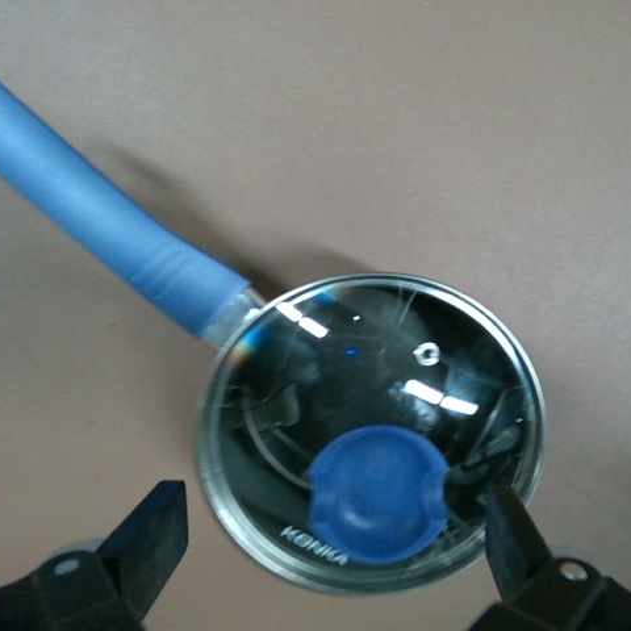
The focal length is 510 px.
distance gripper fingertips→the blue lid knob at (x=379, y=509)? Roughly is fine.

around 4 centimetres

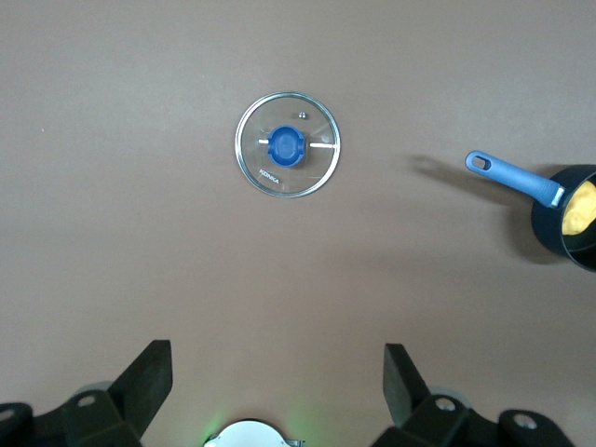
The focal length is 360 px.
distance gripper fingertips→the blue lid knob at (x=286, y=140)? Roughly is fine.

around 42 centimetres

